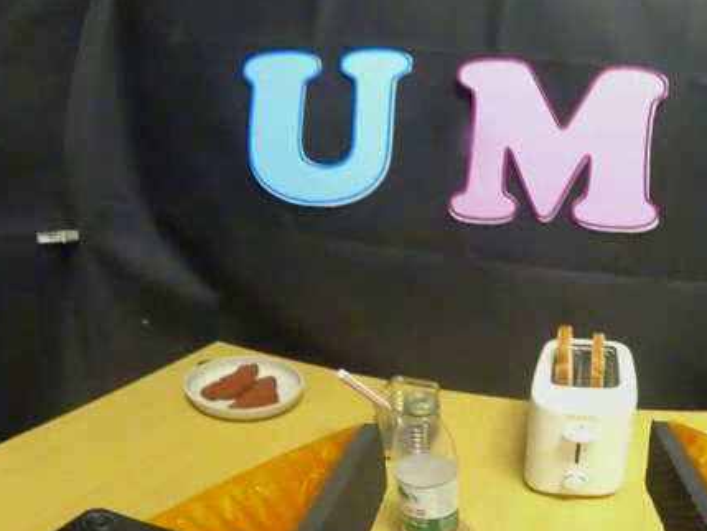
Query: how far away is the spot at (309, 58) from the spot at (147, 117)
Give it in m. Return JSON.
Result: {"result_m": 0.419}
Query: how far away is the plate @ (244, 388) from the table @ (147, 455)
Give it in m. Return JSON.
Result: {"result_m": 0.224}
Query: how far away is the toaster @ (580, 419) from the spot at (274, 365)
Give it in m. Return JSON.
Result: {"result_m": 0.570}
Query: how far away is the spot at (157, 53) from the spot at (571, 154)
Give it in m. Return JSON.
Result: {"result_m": 0.896}
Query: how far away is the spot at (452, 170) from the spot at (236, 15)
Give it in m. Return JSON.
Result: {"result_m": 0.576}
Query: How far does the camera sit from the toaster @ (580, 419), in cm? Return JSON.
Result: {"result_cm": 52.7}
